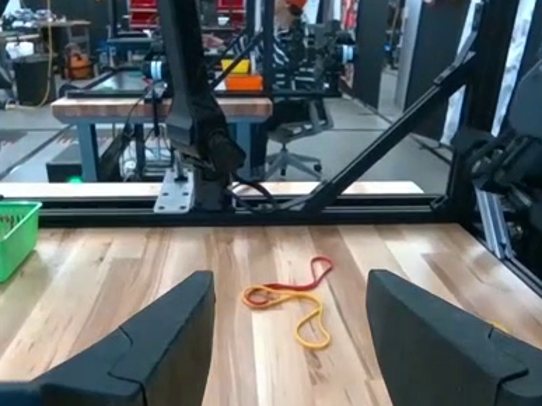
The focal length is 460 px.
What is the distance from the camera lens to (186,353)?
0.250 ft

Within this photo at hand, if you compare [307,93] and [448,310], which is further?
[307,93]

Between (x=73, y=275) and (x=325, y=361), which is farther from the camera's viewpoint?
(x=73, y=275)

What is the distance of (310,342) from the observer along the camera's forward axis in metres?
0.418

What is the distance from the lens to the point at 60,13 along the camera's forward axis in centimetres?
468.6

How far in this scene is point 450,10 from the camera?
3.613m

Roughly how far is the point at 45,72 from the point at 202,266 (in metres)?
5.420

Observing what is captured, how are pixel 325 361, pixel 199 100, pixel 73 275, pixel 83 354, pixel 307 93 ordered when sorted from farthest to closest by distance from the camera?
1. pixel 307 93
2. pixel 199 100
3. pixel 73 275
4. pixel 325 361
5. pixel 83 354

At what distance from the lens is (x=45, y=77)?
16.776 ft

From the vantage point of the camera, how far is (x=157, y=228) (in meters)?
0.628

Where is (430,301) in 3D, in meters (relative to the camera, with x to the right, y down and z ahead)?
(0.030, 0.018, 0.085)

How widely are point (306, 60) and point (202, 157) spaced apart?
4.952 feet

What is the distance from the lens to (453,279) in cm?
52.7

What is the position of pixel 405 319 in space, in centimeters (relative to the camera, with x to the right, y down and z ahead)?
(2.5, 2.2, 8.4)

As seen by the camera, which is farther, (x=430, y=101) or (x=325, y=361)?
(x=430, y=101)

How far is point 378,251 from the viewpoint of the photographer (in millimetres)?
588

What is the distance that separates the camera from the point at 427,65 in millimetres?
3748

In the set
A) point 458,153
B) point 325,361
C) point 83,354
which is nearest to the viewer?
point 83,354

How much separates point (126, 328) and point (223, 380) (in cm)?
32.2

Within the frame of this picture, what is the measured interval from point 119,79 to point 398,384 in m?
2.154

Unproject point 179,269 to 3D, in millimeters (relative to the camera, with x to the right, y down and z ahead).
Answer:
(-108, 79, 530)

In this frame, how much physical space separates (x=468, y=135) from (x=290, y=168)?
9.129 ft

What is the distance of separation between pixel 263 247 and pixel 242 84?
4.438ft
